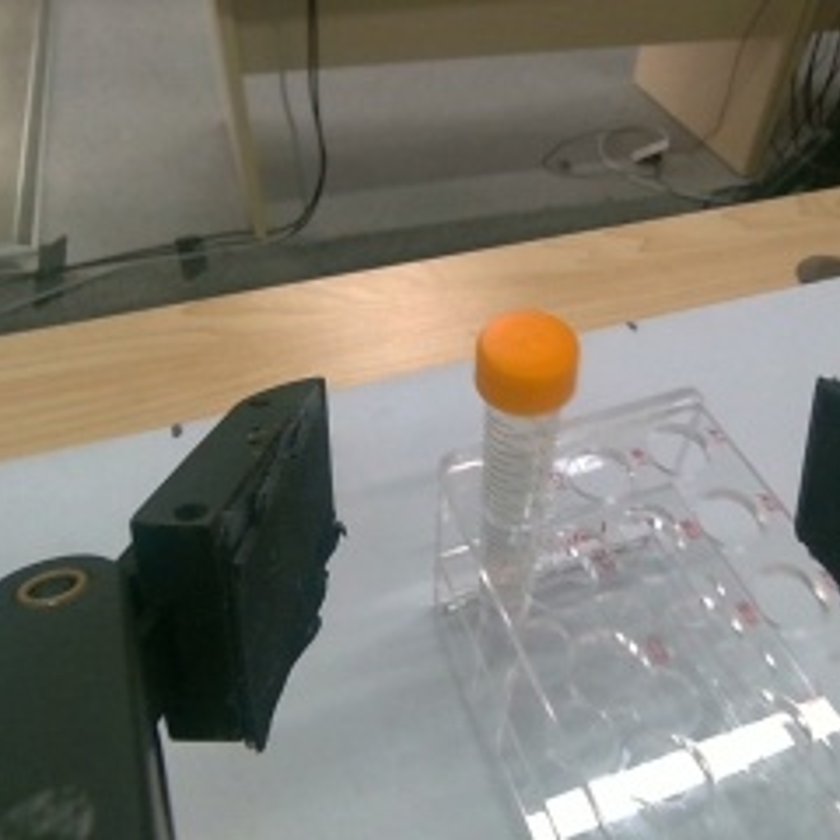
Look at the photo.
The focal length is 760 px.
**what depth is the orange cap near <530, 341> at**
The range from the camera to the orange cap near <530, 341> is 153 millimetres.

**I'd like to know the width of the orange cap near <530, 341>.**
The width of the orange cap near <530, 341> is 19 millimetres.

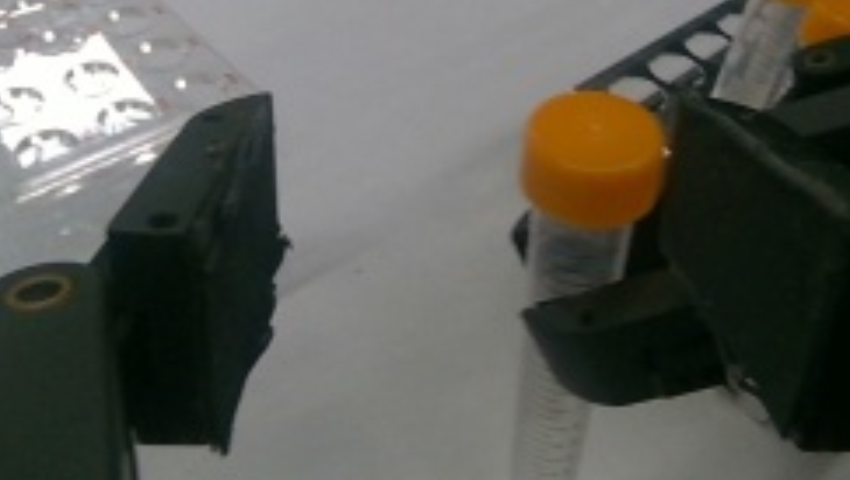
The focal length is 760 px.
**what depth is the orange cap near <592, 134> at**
The range from the camera to the orange cap near <592, 134> is 113 millimetres.

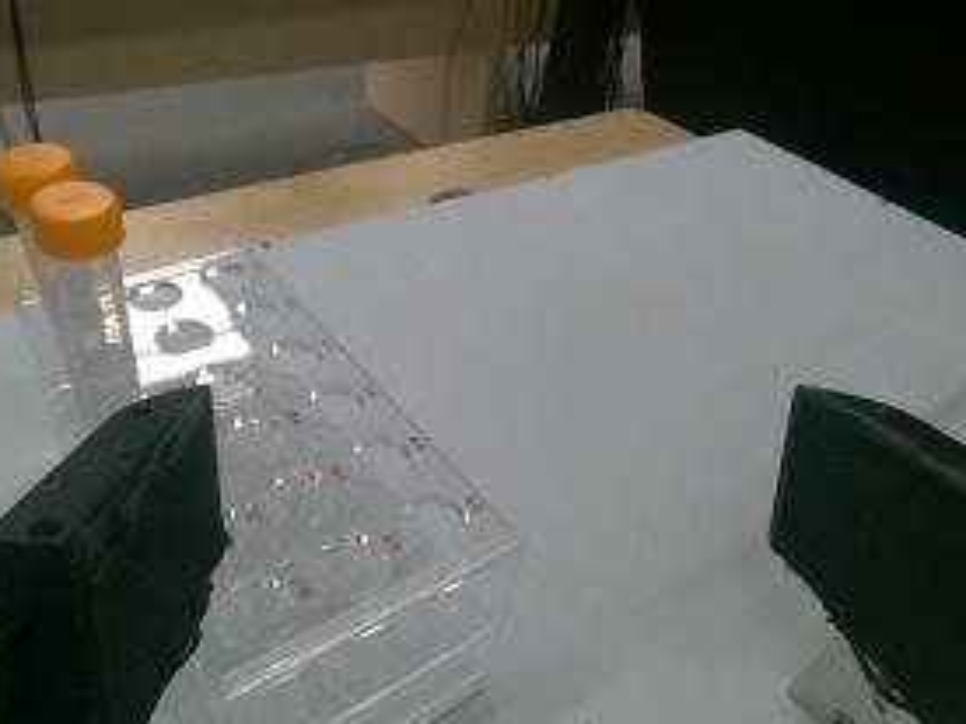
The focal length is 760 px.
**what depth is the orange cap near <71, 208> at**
The range from the camera to the orange cap near <71, 208> is 180 millimetres.

